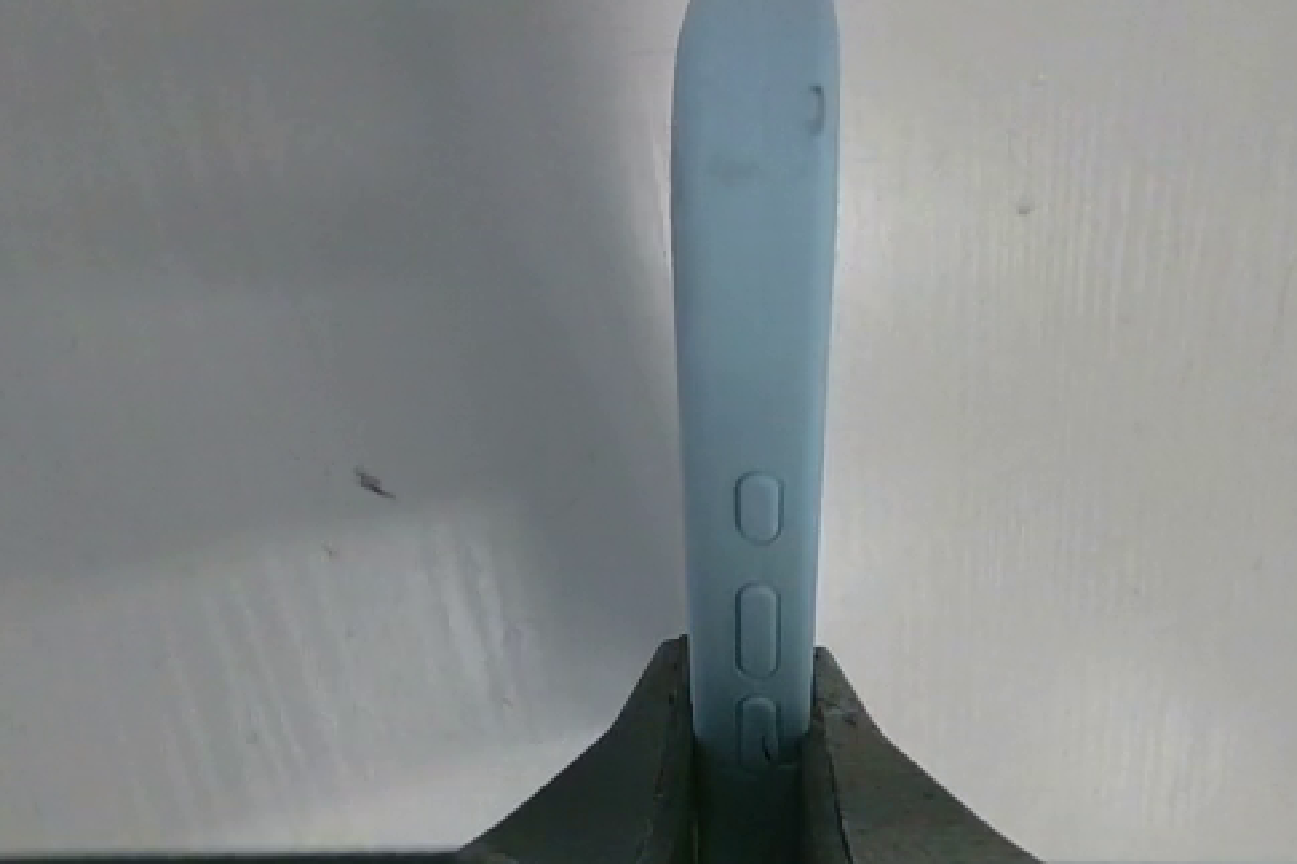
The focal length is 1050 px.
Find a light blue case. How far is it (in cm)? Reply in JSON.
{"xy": [755, 54], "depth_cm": 7.1}
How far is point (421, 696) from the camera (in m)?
0.193
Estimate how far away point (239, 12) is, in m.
0.148
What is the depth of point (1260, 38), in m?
0.218
